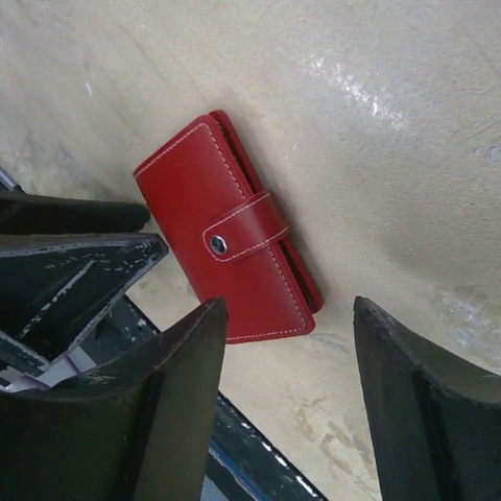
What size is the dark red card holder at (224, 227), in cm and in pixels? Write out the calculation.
Physical size ~ 10.2 cm
Opposite edges: (175, 137), (284, 336)
Size in the image = sqrt((284 - 175)**2 + (336 - 137)**2) = 227 px
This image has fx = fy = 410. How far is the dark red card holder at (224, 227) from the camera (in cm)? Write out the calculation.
Distance from the camera = focal length * physical size / size in the image = 410 * 10.2 / 227 = 18.4 cm
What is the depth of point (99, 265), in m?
0.199
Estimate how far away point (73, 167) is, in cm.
28.0
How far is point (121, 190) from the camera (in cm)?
25.7
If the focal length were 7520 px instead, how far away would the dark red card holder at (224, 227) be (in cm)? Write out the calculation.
Distance from the camera = focal length * physical size / size in the image = 7520 * 10.2 / 227 = 337.9 cm
